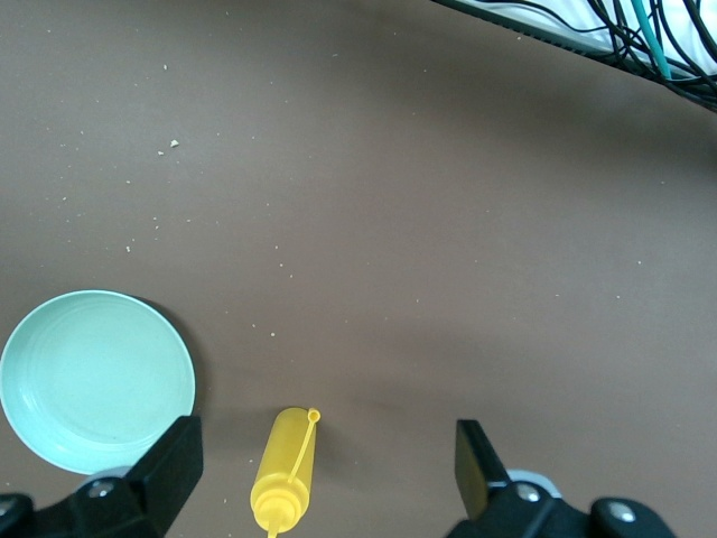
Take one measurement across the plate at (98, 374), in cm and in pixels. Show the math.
True size ≈ 19.6 cm
Opposite edges: (22, 441), (162, 316)
Size in the image = √((162 − 22)² + (441 − 316)²) = 188 px
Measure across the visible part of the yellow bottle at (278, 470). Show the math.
True size ≈ 4.5 cm
Opposite edges: (258, 468), (311, 475)
Size in the image = √((311 − 258)² + (475 − 468)²) = 53 px
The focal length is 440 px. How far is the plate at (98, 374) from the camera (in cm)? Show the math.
Depth = focal length × true size ÷ size in the image = 440 × 19.6 ÷ 188 = 45.9 cm
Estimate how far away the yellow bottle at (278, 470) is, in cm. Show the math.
Depth = focal length × true size ÷ size in the image = 440 × 4.5 ÷ 53 = 37.4 cm
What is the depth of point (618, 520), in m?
0.092
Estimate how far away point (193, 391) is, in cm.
45.2
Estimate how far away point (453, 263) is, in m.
0.480
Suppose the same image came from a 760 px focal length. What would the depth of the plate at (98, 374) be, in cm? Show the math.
Depth = focal length × true size ÷ size in the image = 760 × 19.6 ÷ 188 = 79.2 cm
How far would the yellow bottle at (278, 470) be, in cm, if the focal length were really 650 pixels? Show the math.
Depth = focal length × true size ÷ size in the image = 650 × 4.5 ÷ 53 = 55.2 cm
